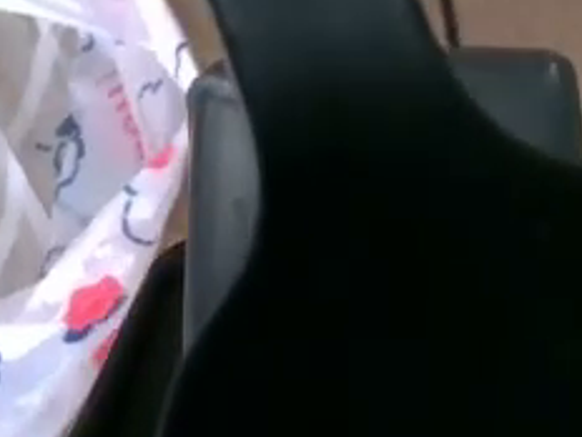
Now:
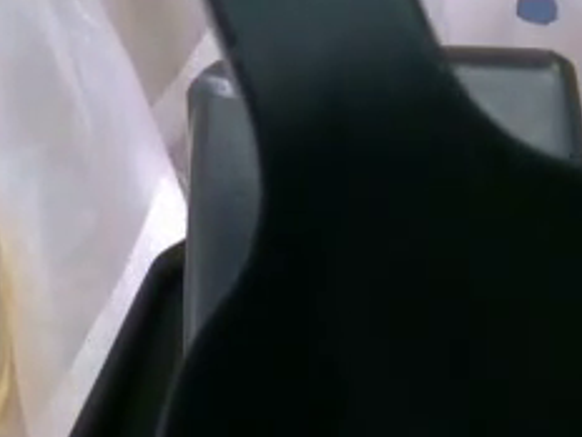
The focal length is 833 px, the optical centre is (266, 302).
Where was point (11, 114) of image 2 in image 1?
out of view
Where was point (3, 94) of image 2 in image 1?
out of view
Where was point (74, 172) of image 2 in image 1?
out of view
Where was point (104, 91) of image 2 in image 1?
out of view
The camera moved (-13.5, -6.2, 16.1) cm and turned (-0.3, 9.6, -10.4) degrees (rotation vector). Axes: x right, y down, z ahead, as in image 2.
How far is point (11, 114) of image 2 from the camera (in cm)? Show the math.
Match in image 1: out of view, so can't triangulate
Depth ≈ 18.2 cm
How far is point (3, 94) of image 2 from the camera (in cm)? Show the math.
Match in image 1: out of view, so can't triangulate
Depth ≈ 18.3 cm
